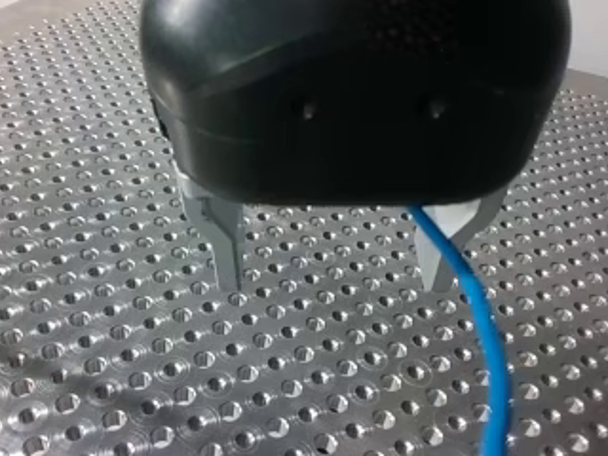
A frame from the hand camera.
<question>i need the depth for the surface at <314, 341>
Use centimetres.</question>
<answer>Roughly 26.7 cm.</answer>
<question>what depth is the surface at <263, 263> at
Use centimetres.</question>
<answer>Roughly 30.5 cm from the viewpoint.</answer>
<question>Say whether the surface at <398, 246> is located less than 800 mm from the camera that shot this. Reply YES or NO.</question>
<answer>YES</answer>
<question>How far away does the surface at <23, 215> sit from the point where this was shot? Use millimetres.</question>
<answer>The depth is 309 mm.</answer>
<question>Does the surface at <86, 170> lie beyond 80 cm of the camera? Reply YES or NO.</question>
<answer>NO</answer>
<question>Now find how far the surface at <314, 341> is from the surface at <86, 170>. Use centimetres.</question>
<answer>Somewhere around 18.2 cm.</answer>
